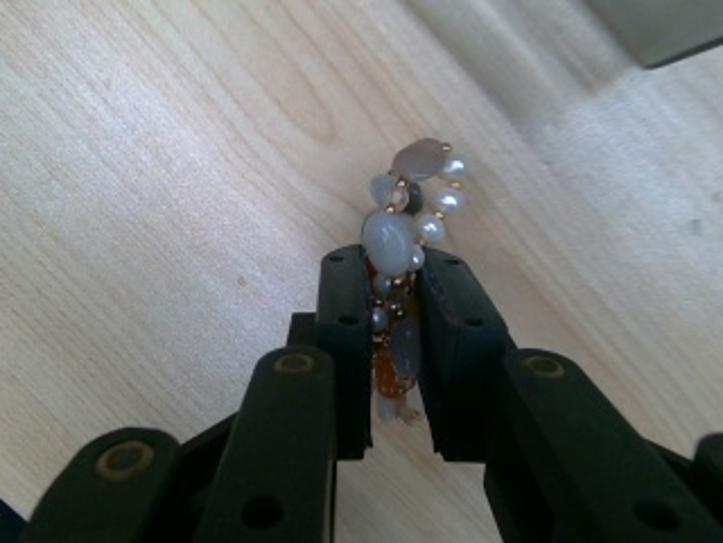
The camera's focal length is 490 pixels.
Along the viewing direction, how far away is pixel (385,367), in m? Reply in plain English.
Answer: In this image, the depth of pixel (385,367) is roughly 0.10 metres.
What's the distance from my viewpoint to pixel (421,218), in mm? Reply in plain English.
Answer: The depth of pixel (421,218) is 95 millimetres.
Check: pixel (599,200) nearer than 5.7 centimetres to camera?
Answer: No
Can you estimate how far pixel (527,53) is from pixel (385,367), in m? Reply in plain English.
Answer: Pixel (385,367) and pixel (527,53) sit about 0.08 metres from each other.
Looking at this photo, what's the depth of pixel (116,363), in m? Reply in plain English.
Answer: Pixel (116,363) sits 0.12 metres from the camera.
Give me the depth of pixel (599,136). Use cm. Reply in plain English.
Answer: Looking through the camera, pixel (599,136) is about 11 centimetres away.
